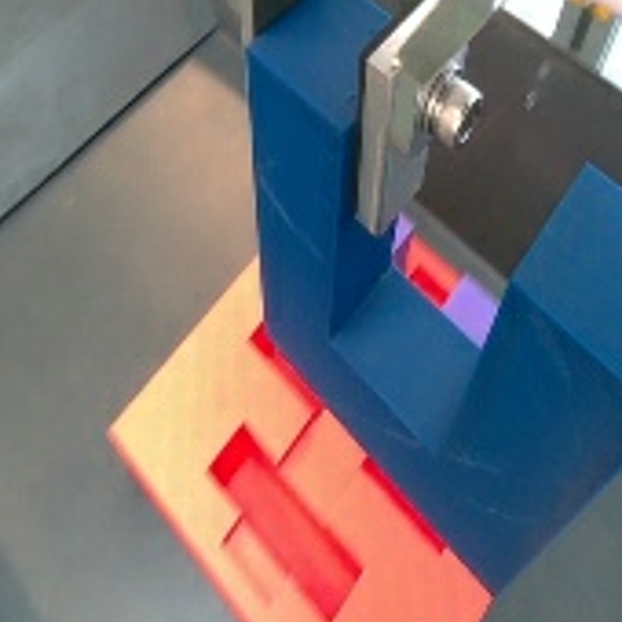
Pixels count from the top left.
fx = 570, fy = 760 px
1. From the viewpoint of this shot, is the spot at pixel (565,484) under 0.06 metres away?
no
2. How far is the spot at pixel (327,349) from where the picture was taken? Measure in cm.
17.4 centimetres
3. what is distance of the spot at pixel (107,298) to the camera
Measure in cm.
47.4 centimetres
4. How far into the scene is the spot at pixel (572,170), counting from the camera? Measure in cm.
41.1 centimetres
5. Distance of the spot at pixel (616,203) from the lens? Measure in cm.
10.9 centimetres
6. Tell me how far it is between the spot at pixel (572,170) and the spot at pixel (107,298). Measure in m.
0.371 metres
